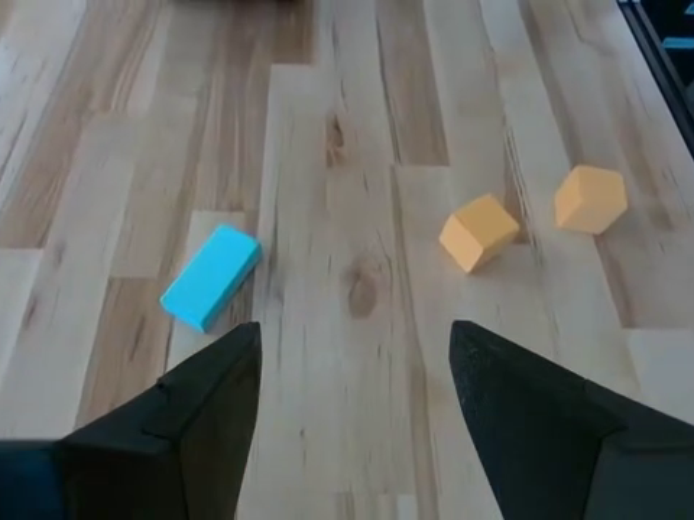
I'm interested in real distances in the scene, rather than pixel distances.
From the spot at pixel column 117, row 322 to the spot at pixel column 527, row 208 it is 11 in.
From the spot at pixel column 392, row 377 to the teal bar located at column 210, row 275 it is 5 in.
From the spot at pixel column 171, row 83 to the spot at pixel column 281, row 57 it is 4 in.
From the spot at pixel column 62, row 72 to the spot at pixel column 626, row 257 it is 17 in.
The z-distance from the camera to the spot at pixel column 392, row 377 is 10 in.
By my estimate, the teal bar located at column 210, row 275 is 10 in from the camera.
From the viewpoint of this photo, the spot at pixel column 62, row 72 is 14 in away.
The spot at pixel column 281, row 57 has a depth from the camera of 15 in.
